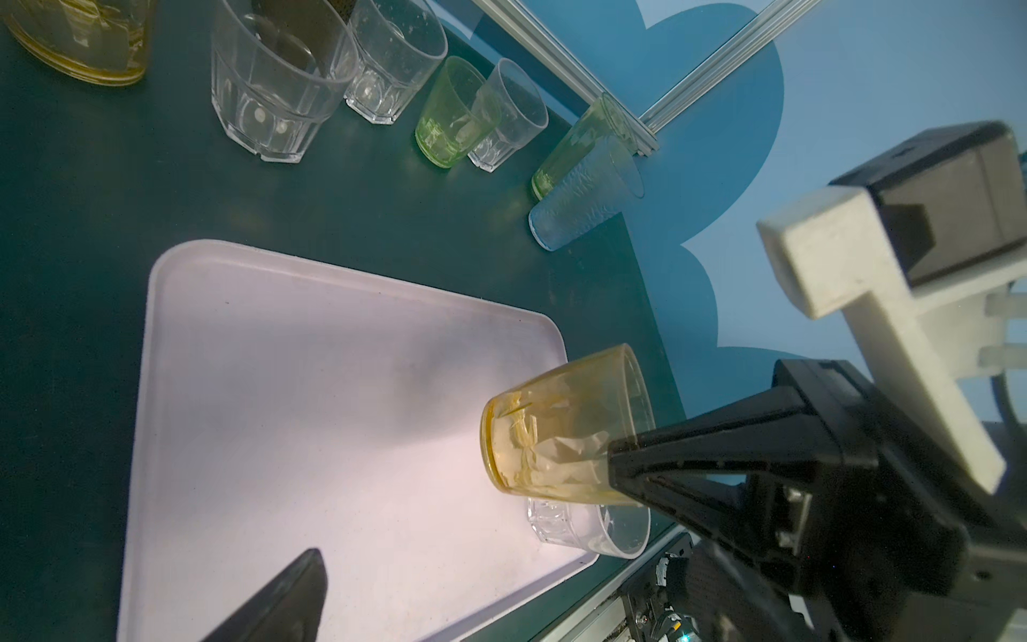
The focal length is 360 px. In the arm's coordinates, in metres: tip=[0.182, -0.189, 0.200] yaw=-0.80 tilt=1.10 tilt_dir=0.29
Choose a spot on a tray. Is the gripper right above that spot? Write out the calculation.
Tray: at (319, 377)
Going straight down, the gripper lands at: (295, 550)
Gap right in the image ~ -0.009 m (measured parallel to the ground, though from here the point appears right of the landing spot)
Gap up in the image ~ 0.102 m
Image right, in the arm's axes = (cos(yaw), sin(yaw)) = (cos(-0.80), sin(-0.80)) = (0.697, -0.717)
Image up, in the arm's axes = (-sin(yaw), cos(yaw)) = (0.717, 0.697)
Move = gap right * image right + gap up * image up = -0.009 * (0.697, -0.717) + 0.102 * (0.717, 0.697) = (0.067, 0.078) m
Goal = tip + move = (0.182, -0.189) + (0.067, 0.078) = (0.249, -0.111) m
Length of the move = sqrt(0.067**2 + 0.078**2) = 0.103 m
Lined up (within 0.02 m)? 0.103 >= 0.02, so no
